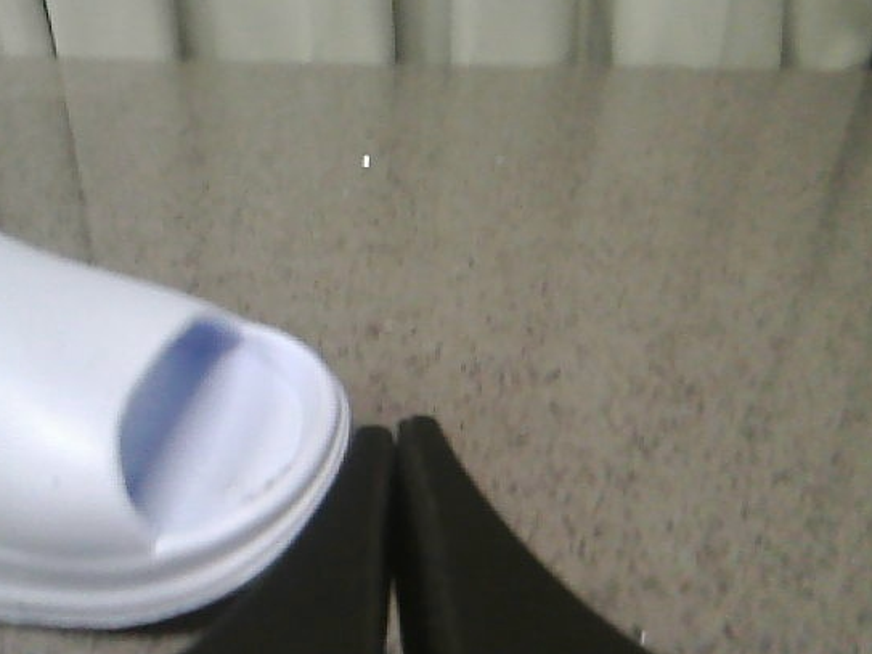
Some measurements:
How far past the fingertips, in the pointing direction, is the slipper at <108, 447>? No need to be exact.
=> 4 cm forward.
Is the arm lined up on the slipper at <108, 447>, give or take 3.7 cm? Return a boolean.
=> false
